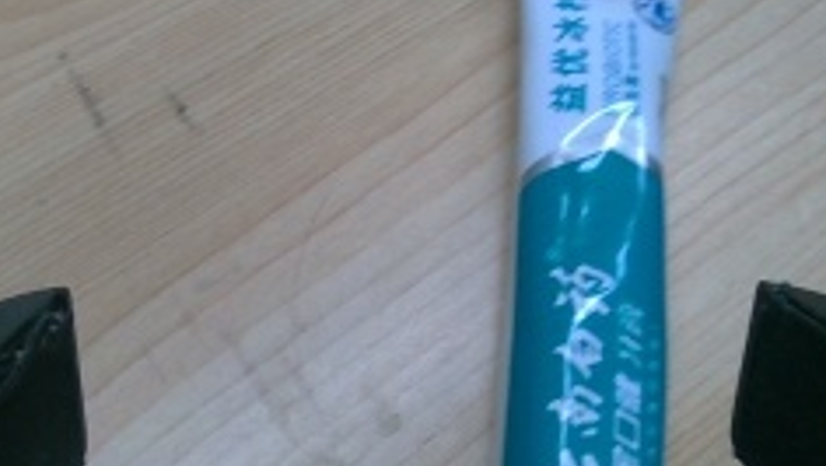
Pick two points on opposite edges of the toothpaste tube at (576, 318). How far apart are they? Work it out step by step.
Actual size ≈ 3.0 cm
Endpoints: (511, 315), (661, 322)
Apparent size = √((661 - 511)² + (322 - 315)²) = 150 px
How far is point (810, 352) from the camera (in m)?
0.083
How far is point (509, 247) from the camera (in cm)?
18.5
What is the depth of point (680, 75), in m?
0.196
